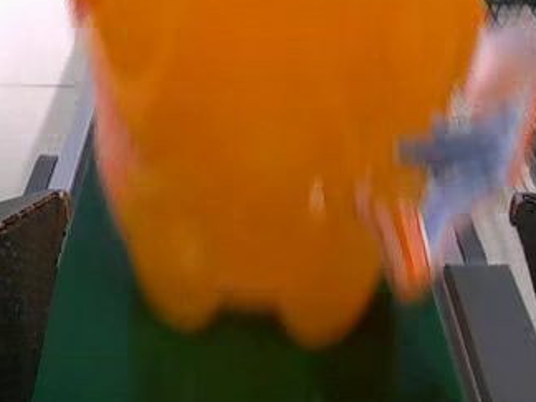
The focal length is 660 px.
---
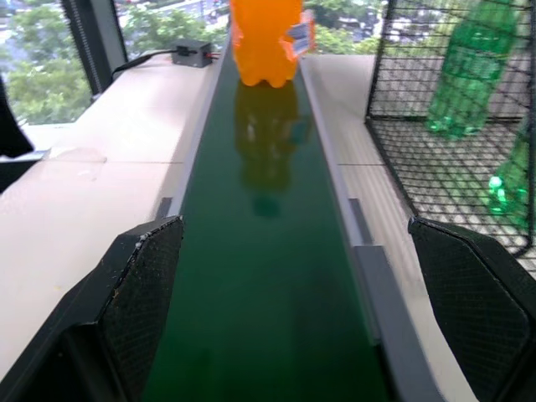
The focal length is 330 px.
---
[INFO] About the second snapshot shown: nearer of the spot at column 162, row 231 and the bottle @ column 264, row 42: The spot at column 162, row 231.
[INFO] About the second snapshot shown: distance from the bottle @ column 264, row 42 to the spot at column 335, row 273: 23.6 centimetres.
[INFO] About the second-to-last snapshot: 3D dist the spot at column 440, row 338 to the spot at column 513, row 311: 1.7 centimetres.
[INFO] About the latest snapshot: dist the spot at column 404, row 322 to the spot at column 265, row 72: 25.3 centimetres.
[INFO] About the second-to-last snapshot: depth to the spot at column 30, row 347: 8.2 centimetres.
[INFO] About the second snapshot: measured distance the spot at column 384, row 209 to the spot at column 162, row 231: 22.6 centimetres.
